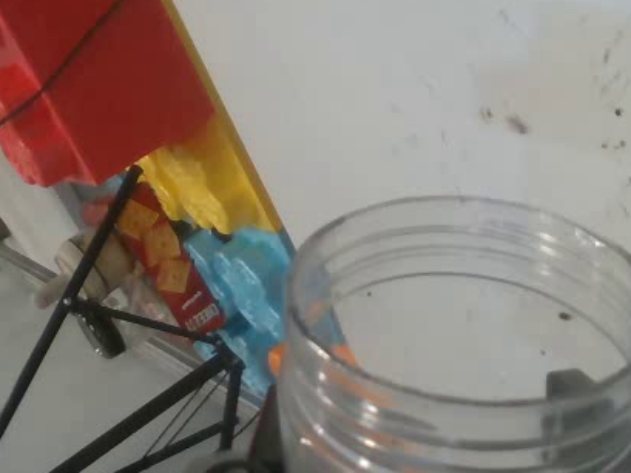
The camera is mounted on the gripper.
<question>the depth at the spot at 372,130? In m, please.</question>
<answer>0.541 metres</answer>
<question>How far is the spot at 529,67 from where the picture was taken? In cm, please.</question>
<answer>41.3 centimetres</answer>
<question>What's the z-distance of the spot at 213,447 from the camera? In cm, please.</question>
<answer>131.7 centimetres</answer>
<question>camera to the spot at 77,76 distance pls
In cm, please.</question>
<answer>85.4 centimetres</answer>
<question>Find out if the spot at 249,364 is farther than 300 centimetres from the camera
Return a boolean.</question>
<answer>false</answer>
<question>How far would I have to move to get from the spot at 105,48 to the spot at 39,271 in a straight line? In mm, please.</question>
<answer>1410 millimetres</answer>
